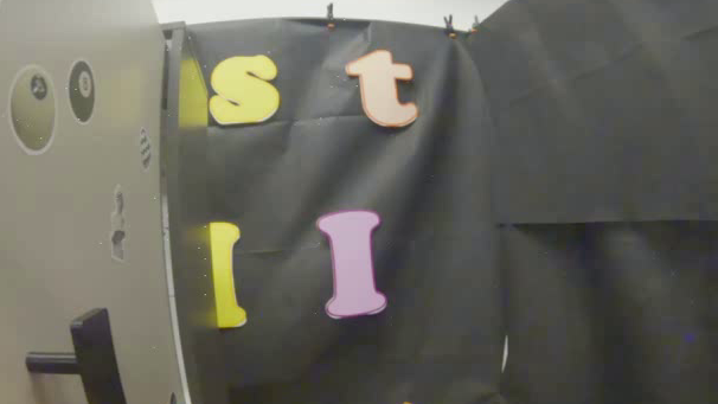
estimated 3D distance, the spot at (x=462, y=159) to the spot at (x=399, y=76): 31.8 centimetres
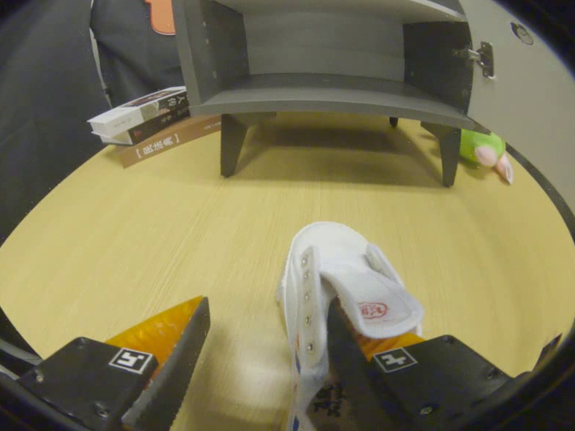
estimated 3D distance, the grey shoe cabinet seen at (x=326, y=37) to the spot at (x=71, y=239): 65.6 centimetres
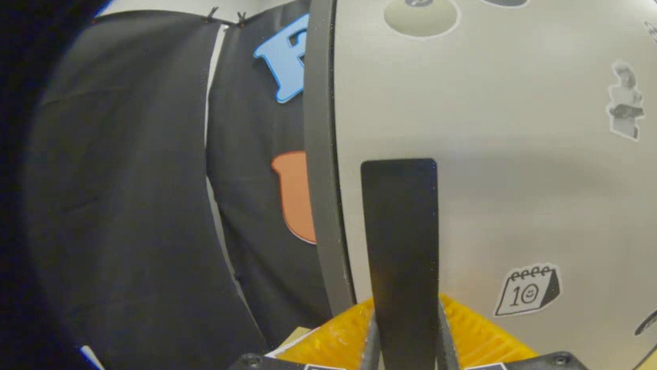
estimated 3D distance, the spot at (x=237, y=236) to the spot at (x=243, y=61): 70.8 centimetres
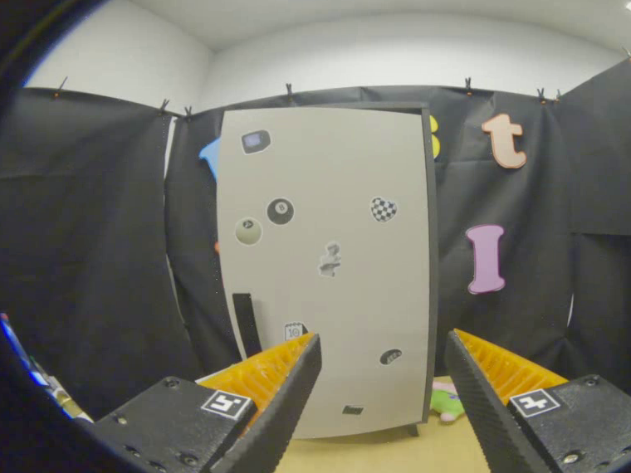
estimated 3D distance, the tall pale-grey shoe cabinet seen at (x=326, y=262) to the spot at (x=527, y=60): 145.3 centimetres
